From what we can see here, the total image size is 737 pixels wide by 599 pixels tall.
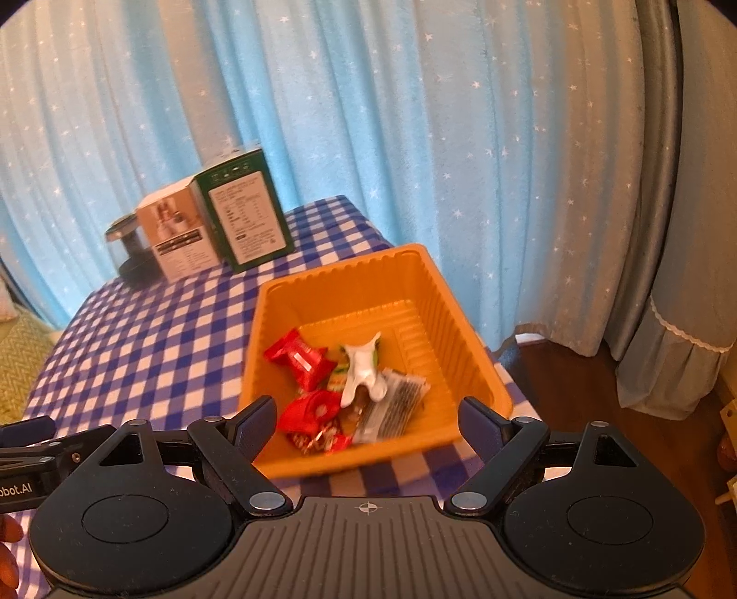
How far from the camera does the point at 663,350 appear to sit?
0.80 m

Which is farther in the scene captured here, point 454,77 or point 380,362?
point 454,77

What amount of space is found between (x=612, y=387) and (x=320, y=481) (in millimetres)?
1286

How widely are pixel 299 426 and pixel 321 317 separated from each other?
19.3cm

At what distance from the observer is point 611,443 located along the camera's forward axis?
0.235 ft

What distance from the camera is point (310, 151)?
78.1cm

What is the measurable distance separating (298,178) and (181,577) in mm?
901

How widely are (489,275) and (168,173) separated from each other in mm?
1019

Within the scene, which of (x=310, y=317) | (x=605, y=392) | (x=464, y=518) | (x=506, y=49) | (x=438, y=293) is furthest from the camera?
(x=605, y=392)

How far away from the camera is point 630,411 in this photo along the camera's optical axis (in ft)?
3.23

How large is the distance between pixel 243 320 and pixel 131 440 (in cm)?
44.7

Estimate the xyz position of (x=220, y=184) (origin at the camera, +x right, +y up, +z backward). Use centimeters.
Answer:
(-24.7, 22.7, -51.9)

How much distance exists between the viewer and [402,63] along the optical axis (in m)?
0.66

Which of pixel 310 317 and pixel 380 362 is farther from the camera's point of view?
pixel 310 317

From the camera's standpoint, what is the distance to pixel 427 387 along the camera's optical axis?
33.1cm

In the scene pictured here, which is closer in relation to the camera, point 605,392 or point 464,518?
point 464,518

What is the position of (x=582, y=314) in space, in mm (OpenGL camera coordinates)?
(813, 16, -1125)

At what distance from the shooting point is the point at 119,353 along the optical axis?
502 mm

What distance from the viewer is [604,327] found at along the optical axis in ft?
3.60

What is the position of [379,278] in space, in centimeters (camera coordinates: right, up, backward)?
(1.7, 5.3, -44.3)

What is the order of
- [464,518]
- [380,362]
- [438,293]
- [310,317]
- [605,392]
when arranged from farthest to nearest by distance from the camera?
[605,392], [310,317], [380,362], [438,293], [464,518]

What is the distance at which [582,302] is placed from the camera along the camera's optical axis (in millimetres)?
1095

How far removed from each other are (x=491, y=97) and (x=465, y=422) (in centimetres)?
86.7
